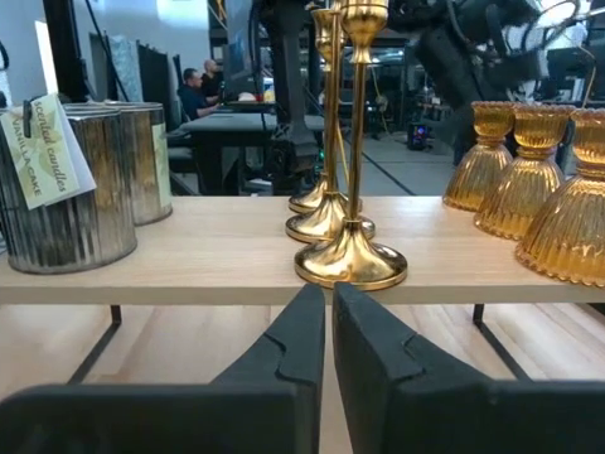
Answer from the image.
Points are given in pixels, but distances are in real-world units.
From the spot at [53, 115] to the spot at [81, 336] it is 11.6 inches.
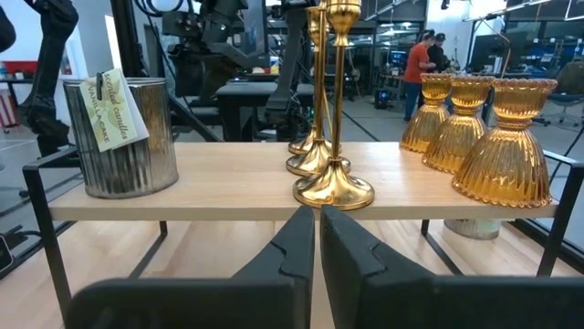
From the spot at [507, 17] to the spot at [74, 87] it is 200.8 inches.
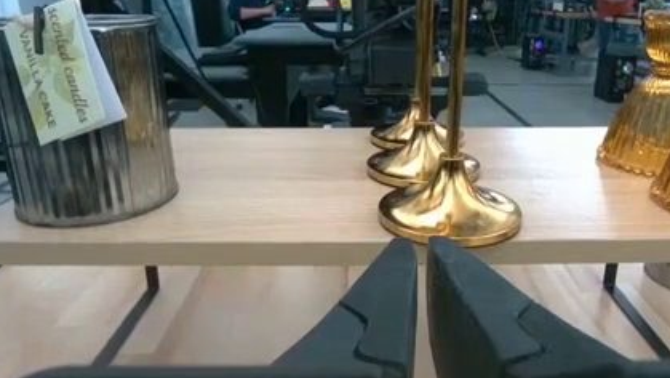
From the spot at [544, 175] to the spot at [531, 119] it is 158.1 inches.
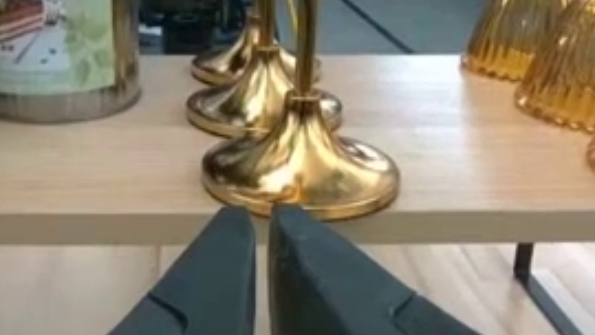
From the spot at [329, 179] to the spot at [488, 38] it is 7.8 inches.
